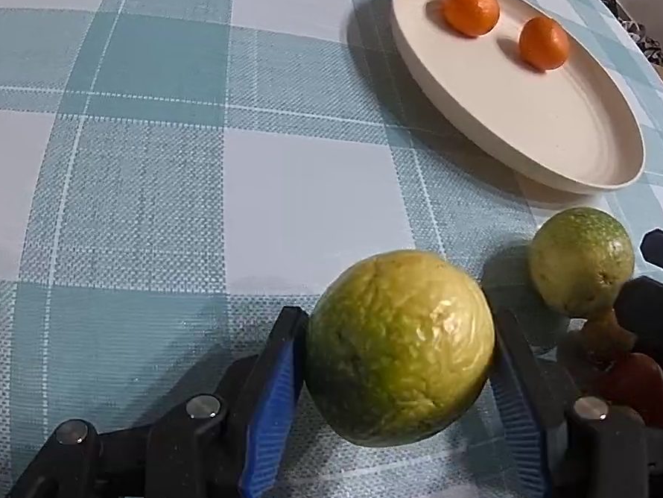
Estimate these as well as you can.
Which side of the cream plate near <559, 121> do I nudge, right or left, so it ends up farther from the middle of the image?
[a] left
[b] right
[a] left

If a hook dragged the cream plate near <559, 121> horizontally until it lined up with the picture's centre, would it move left or right?
[a] right
[b] left
[b] left

